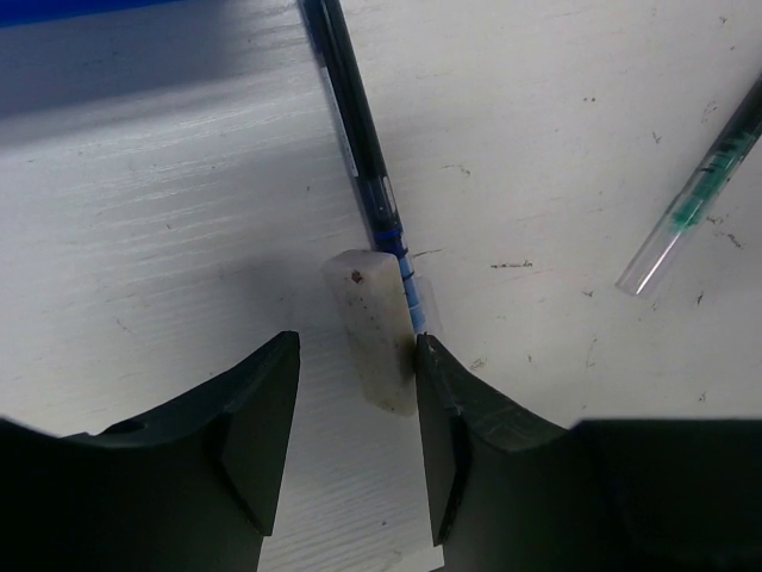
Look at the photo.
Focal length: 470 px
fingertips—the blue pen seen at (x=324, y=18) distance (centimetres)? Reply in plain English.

Distance from the fingertips to the blue pen seen at (x=324, y=18): 9.2 centimeters.

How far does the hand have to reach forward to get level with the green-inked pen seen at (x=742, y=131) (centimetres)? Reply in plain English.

The fingertips would come level with the green-inked pen seen at (x=742, y=131) after a forward move of 6.3 centimeters.

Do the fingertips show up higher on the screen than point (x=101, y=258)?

No.

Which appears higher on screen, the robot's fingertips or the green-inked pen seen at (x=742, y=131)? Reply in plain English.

In the shot, the green-inked pen seen at (x=742, y=131) appears higher than the robot's fingertips.

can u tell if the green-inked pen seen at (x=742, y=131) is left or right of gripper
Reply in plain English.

With respect to the fingers, the green-inked pen seen at (x=742, y=131) is located on the right.

